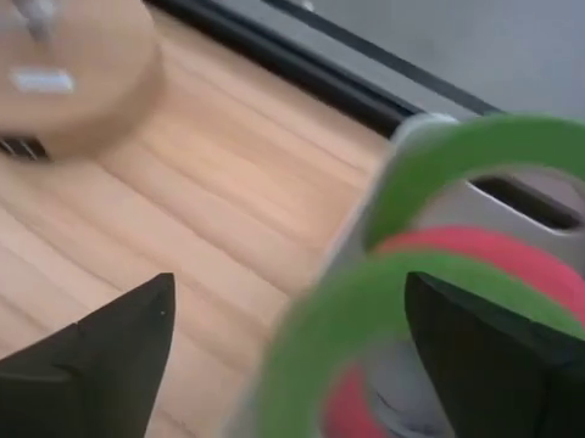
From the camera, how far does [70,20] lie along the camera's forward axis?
0.803ft

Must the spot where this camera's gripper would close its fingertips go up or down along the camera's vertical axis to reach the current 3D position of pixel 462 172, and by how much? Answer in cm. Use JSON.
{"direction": "up", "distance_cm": 3.9}

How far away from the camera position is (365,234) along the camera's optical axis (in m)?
0.194

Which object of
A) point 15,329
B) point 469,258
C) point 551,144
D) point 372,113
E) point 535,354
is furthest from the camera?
point 372,113

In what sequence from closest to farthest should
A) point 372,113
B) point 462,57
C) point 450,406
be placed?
point 450,406 < point 372,113 < point 462,57

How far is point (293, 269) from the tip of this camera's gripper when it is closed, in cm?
12.7

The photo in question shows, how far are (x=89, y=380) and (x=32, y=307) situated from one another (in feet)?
0.605

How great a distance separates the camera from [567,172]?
0.537 ft

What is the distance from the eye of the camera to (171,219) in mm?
236

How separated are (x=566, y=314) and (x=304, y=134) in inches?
7.29

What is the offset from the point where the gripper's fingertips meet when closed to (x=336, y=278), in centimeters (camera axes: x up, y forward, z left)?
(-0.2, 3.3, -1.5)

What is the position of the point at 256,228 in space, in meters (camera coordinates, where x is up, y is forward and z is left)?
(-0.006, 0.243, 0.023)

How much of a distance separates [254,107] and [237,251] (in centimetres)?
10.8

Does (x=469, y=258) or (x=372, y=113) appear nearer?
(x=469, y=258)

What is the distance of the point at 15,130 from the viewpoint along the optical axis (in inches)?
8.29

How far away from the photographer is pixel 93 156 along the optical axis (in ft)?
0.802

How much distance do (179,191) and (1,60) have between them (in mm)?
135

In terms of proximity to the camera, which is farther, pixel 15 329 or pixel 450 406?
pixel 15 329

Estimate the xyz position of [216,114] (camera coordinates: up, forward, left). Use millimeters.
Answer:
(72, 272, 53)

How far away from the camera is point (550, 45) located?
338mm

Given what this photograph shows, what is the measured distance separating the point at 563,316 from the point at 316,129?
0.187 metres

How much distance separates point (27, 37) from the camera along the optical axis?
0.232m

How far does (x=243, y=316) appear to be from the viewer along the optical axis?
0.220 m

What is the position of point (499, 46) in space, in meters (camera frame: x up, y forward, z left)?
(0.138, 0.331, -0.164)

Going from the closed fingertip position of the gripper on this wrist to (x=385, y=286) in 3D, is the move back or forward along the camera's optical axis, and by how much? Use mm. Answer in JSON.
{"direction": "forward", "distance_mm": 27}

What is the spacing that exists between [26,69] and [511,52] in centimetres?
35.3

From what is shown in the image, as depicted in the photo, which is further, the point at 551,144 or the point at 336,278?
the point at 551,144
